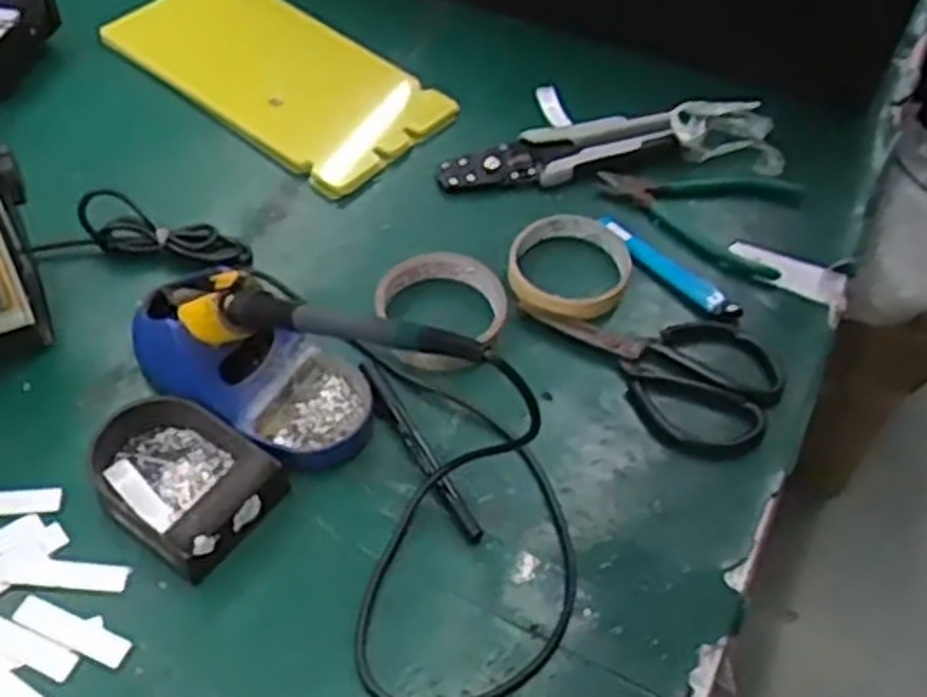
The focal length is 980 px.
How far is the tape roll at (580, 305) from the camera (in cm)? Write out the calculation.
Edges: (506, 267), (633, 267)
Actual span parallel to the image plane ≈ 8.8 cm
Span in the image = 633 − 506 = 127 px
Distance from the camera = focal length × actual span / span in the image = 980 × 8.8 / 127 = 67.9 cm
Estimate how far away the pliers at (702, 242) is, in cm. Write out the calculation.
Edges: (597, 172), (780, 275)
Actual span parallel to the image plane ≈ 15.7 cm
Span in the image = √((780 − 597)² + (275 − 172)²) = 210 px
Distance from the camera = focal length × actual span / span in the image = 980 × 15.7 / 210 = 73.3 cm
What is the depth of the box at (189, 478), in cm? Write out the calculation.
Edges: (107, 421), (248, 535)
Actual span parallel to the image plane ≈ 10.3 cm
Span in the image = √((248 − 107)² + (535 − 421)²) = 181 px
Distance from the camera = focal length × actual span / span in the image = 980 × 10.3 / 181 = 55.8 cm
